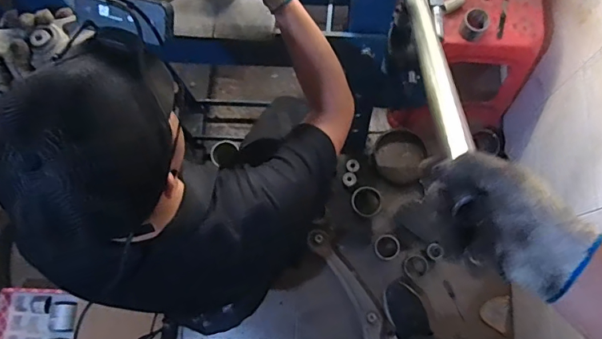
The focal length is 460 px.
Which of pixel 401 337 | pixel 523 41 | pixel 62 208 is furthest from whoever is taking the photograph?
pixel 401 337

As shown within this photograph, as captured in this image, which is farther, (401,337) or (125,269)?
(401,337)

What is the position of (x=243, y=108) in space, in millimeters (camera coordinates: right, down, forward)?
(-166, -183, 1404)

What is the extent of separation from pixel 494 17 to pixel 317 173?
2.008 ft

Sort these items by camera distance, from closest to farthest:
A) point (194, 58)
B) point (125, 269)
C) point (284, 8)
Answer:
point (125, 269)
point (284, 8)
point (194, 58)

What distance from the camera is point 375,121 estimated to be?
1.37 metres

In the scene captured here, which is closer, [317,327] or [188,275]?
[188,275]

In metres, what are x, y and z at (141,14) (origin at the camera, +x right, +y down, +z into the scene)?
(-0.168, -0.166, 0.515)

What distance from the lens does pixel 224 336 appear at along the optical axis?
1.28 meters

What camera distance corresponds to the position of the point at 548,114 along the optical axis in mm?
1046

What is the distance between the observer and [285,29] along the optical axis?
2.398 ft

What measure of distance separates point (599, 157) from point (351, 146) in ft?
2.06

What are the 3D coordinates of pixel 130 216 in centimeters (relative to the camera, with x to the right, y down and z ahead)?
(-18.5, 5.2, 52.7)

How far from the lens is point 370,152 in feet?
4.42

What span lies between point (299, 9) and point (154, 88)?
296mm

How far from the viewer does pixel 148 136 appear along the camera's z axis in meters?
0.49

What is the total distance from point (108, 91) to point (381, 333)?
38.84 inches

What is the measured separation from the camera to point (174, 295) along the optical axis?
907 millimetres

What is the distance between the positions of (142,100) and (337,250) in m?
0.90

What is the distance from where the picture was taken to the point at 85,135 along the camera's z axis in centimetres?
47.0

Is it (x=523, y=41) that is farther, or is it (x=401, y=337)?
(x=401, y=337)

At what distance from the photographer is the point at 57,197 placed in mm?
479

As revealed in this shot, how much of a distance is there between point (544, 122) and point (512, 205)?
0.86m
